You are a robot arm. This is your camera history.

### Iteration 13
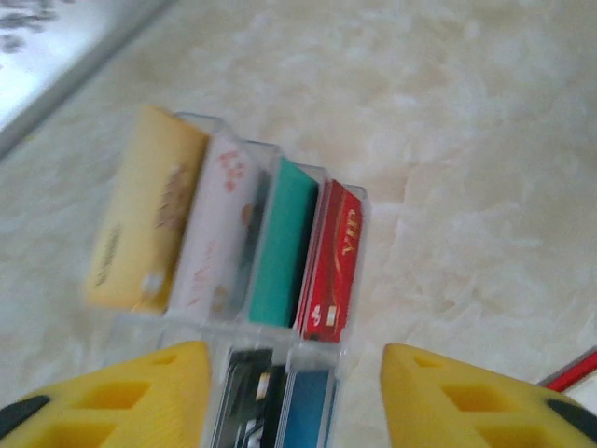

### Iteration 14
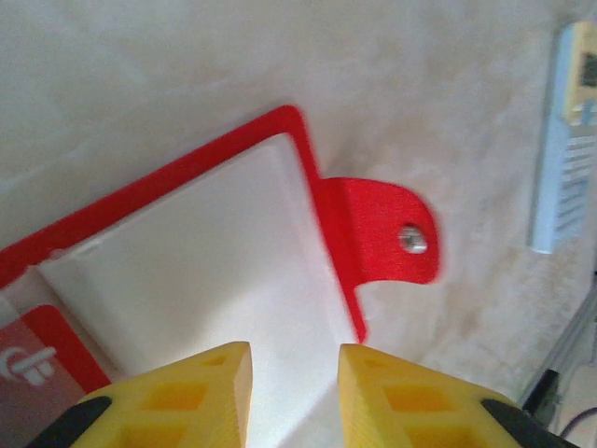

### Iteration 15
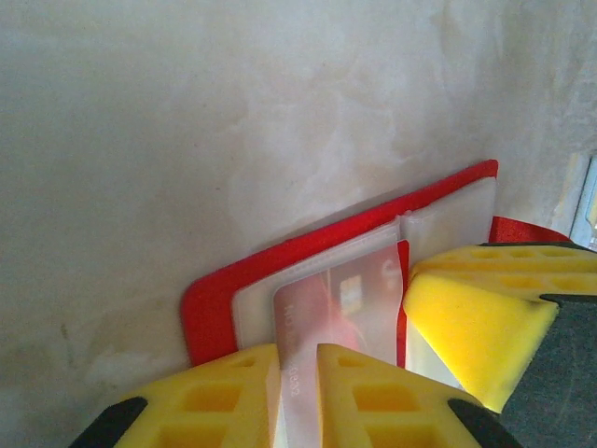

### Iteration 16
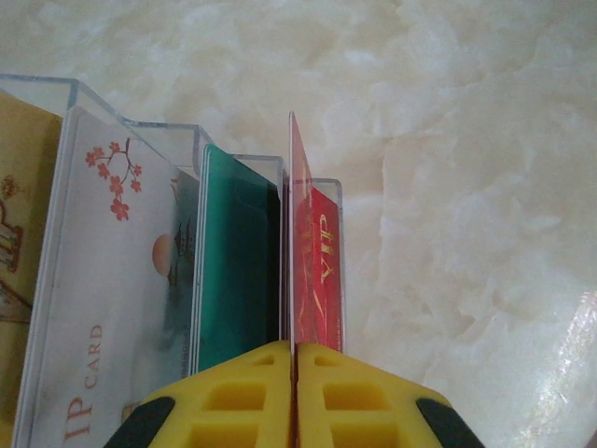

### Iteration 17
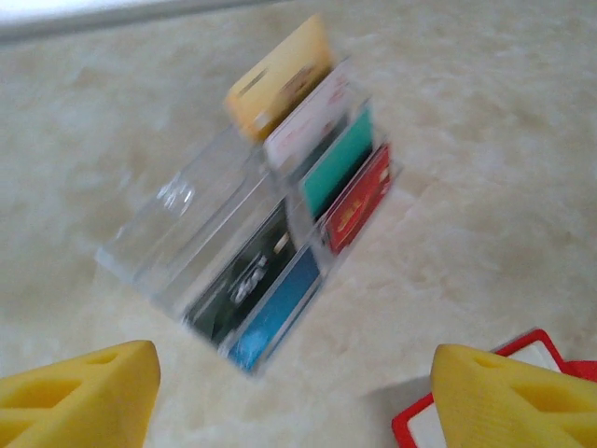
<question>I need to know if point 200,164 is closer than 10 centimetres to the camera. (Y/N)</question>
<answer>N.</answer>
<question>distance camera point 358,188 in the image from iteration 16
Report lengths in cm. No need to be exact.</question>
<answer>Roughly 19 centimetres.</answer>
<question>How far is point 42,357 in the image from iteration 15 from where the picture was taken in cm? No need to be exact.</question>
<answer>Roughly 6 centimetres.</answer>
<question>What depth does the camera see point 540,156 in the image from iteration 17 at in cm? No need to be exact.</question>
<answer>Roughly 36 centimetres.</answer>
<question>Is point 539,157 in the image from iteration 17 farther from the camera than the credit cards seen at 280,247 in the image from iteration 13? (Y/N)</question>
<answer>Y.</answer>
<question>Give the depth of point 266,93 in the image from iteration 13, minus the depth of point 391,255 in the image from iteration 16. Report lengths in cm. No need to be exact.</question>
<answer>11 centimetres.</answer>
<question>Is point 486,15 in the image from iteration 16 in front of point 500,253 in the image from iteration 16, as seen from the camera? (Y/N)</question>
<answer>N.</answer>
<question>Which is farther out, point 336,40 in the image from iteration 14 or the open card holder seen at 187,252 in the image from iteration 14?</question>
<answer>Point 336,40 in the image from iteration 14.</answer>
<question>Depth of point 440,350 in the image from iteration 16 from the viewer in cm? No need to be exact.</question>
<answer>Roughly 17 centimetres.</answer>
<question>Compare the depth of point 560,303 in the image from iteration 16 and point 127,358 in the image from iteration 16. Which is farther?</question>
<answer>Point 560,303 in the image from iteration 16.</answer>
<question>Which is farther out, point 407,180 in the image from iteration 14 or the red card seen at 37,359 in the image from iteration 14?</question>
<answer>Point 407,180 in the image from iteration 14.</answer>
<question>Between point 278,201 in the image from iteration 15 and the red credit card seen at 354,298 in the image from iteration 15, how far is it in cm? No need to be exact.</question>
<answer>Roughly 4 centimetres.</answer>
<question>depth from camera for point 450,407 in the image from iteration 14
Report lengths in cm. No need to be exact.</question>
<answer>Roughly 6 centimetres.</answer>
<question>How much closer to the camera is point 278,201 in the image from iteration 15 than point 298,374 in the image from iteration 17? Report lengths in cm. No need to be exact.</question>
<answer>17 centimetres.</answer>
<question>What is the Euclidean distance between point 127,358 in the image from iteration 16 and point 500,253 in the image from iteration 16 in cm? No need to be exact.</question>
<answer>Roughly 17 centimetres.</answer>
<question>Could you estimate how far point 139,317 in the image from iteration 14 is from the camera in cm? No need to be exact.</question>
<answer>Roughly 9 centimetres.</answer>
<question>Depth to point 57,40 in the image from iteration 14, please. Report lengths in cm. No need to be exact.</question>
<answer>Roughly 8 centimetres.</answer>
